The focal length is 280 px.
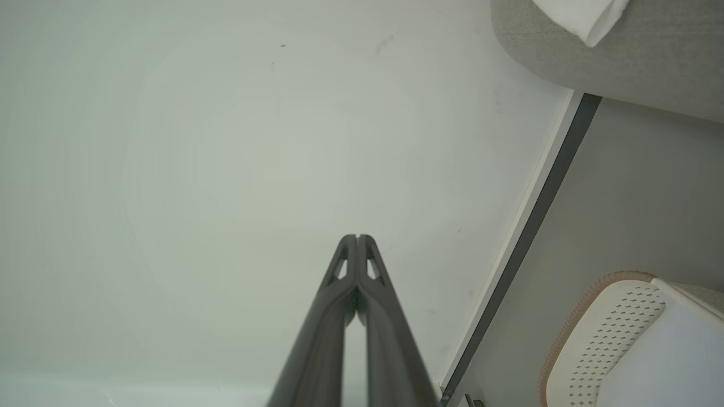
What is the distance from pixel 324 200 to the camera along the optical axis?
1.948 ft

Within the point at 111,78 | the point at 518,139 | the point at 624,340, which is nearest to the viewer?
the point at 624,340

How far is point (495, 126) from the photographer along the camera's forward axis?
0.535m

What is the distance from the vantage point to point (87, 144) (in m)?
0.499

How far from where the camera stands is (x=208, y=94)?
475mm

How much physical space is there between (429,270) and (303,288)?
0.332 m

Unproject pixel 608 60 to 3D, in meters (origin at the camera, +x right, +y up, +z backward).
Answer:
(0.196, 0.128, -0.200)

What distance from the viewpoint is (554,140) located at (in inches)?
21.39

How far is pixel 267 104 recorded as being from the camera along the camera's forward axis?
0.490m

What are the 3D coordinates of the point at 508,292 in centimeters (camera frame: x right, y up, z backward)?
(42.0, -18.8, -75.3)

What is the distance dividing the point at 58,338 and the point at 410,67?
116.1cm

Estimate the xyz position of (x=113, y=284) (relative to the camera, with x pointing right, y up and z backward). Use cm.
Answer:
(-60.5, -14.9, -66.9)

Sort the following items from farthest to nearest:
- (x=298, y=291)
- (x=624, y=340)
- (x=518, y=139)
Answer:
(x=298, y=291) > (x=518, y=139) > (x=624, y=340)

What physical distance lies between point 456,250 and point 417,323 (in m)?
0.273

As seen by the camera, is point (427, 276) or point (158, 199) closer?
point (158, 199)

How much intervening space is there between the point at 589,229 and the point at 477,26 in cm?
43.5

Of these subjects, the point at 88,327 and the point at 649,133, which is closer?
the point at 649,133

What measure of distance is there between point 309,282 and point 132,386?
2.546 feet

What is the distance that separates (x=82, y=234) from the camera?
0.592 m

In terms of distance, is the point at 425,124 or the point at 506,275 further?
the point at 506,275

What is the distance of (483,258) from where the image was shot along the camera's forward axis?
2.317 feet

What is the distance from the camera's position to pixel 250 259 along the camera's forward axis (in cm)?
66.2

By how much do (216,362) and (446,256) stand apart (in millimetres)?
768
